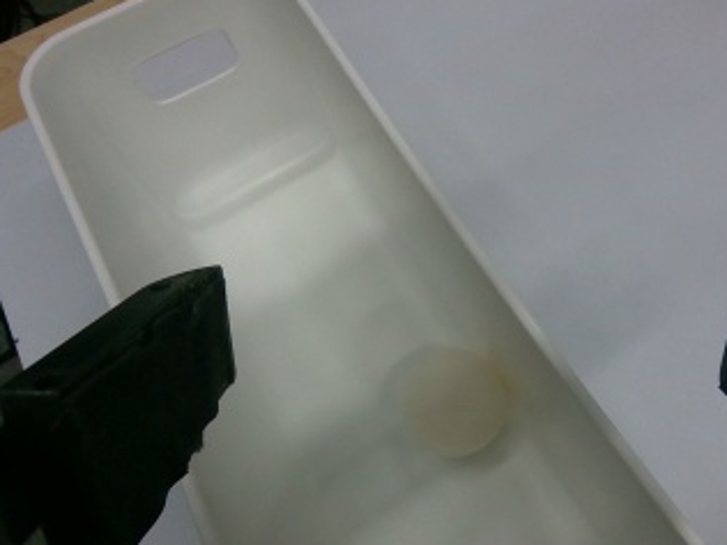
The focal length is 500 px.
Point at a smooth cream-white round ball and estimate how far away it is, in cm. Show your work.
Location: (452, 396)
Endpoints: (401, 402), (507, 402)
Apparent span = 507 − 401 = 106 px
True span ≈ 4.5 cm
Depth = focal length × true span / apparent span = 500 × 4.5 / 106 = 21.2 cm
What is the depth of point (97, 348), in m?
0.062
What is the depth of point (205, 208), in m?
0.251
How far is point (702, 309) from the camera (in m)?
0.223
